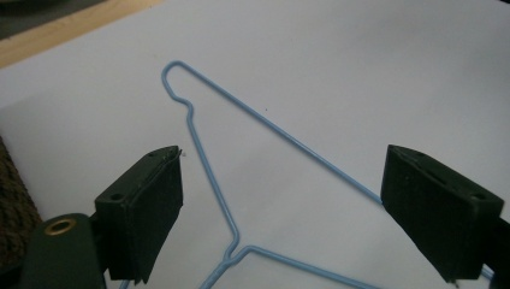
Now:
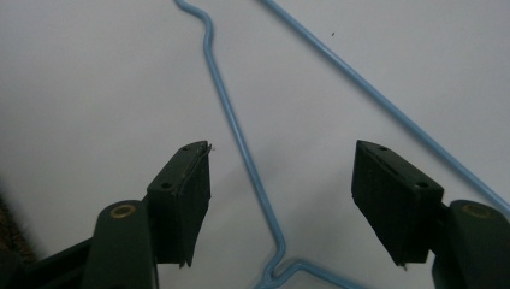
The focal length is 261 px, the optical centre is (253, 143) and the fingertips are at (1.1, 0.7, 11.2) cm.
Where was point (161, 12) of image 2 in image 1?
[160, 101]
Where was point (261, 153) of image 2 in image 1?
[228, 175]
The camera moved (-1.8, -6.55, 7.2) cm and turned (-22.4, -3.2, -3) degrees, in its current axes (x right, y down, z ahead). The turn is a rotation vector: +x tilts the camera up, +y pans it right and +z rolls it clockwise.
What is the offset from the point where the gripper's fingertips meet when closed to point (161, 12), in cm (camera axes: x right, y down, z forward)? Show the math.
Same point in image 1: (160, 101)
Lens distortion: small
Without the rotation = (160, 101) rotated by (22.4, 3.2, 3) degrees = (168, -21)
Shift in y = -21 - 12 = -33 px
Pixels from centre = -21 - 143 = -164 px
Depth = (focal length × move down - pixels from centre × move ahead) / shift = (261 × (-6.55) - (-164) × 7.2) / (-33) = (-1709.55 - (-1180.8)) / (-33) = -528.75 / (-33) = 16.0 cm
Right of the camera = (x - centre x) × depth / focal length = (161 - 253) × 16.0 / 261 = -5.6 cm
Down from the camera = (y - centre y) × depth / focal length = (12 - 143) × 16.0 / 261 = -8.0 cm
Offset = (right, down, depth) - fingertips = (-5.6, -8.0, 16.0) - (1.1, 0.7, 11.2) = (-6.7, -8.7, 4.8) cm
If I closed now, would that point be between the fingertips? no
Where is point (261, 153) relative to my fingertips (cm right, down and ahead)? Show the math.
Same point in image 1: (228, 175)
Lens distortion: small
Without the rotation = (228, 175) rotated by (22.4, 3.2, 3) degrees = (243, 70)
Shift in y = 70 - 153 = -83 px
Pixels from centre = 70 - 143 = -73 px
Depth = (focal length × move down - pixels from centre × move ahead) / shift = (261 × (-6.55) - (-73) × 7.2) / (-83) = (-1709.55 - (-525.6)) / (-83) = -1183.95 / (-83) = 14.3 cm
Right of the camera = (x - centre x) × depth / focal length = (261 - 253) × 14.3 / 261 = 0.4 cm
Down from the camera = (y - centre y) × depth / focal length = (153 - 143) × 14.3 / 261 = 0.5 cm
Offset = (right, down, depth) - fingertips = (0.4, 0.5, 14.3) - (1.1, 0.7, 11.2) = (-0.7, -0.2, 3.1) cm
If I closed now, would that point be between the fingertips? no
